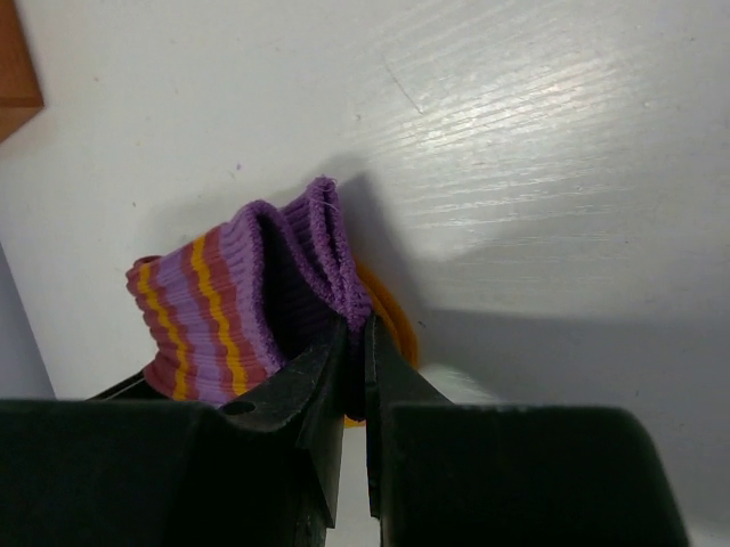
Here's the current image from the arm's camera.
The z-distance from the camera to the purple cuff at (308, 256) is 14.5 cm.
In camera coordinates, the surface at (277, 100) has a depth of 16.3 cm.
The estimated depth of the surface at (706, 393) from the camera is 9.7 cm.
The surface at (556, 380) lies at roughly 12.0 cm from the camera.
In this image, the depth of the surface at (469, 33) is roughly 11.1 cm.
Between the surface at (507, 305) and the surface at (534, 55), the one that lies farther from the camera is the surface at (507, 305).
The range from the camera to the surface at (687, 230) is 9.2 cm.
